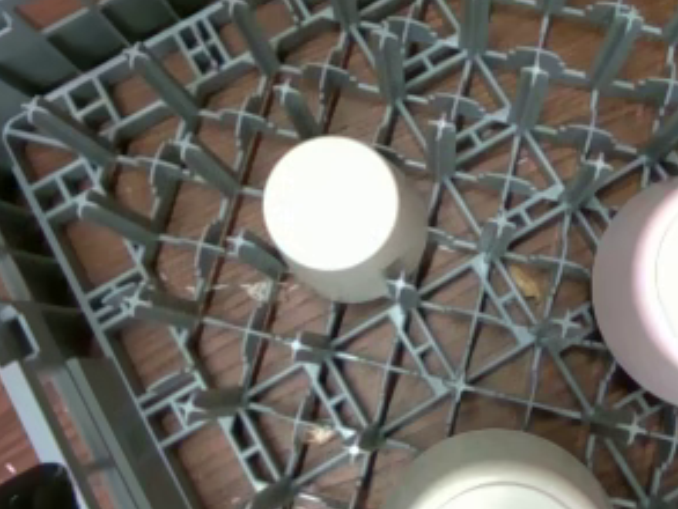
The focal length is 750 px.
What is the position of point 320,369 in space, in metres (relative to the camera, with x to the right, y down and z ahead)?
(-0.008, 0.062, 0.414)

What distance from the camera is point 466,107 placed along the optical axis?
1.377 feet

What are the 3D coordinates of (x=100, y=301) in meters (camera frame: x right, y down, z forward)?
(-0.130, 0.026, 0.439)

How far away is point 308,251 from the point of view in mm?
316

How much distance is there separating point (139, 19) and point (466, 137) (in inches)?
7.62

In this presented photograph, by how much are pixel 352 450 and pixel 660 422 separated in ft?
0.535

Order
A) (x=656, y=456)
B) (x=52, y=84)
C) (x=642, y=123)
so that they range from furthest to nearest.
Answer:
(x=52, y=84)
(x=642, y=123)
(x=656, y=456)

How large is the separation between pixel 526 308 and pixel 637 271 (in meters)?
0.090

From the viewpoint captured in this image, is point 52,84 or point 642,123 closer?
point 642,123

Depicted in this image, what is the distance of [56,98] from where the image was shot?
17.62 inches

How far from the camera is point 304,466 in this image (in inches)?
16.15

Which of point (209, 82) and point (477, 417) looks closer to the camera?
point (477, 417)

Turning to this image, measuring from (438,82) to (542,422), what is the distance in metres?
0.200

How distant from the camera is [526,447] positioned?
33.0cm

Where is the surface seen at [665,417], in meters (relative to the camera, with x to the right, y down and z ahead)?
(0.173, 0.087, 0.381)

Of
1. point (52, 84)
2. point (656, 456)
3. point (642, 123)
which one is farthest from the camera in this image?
point (52, 84)

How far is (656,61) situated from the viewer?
415mm

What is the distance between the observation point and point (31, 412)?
1.085 feet

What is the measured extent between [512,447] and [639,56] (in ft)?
0.794

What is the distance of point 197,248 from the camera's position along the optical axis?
43.5 centimetres

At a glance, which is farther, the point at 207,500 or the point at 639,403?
the point at 207,500

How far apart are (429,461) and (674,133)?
22.0cm

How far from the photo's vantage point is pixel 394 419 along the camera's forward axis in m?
0.406
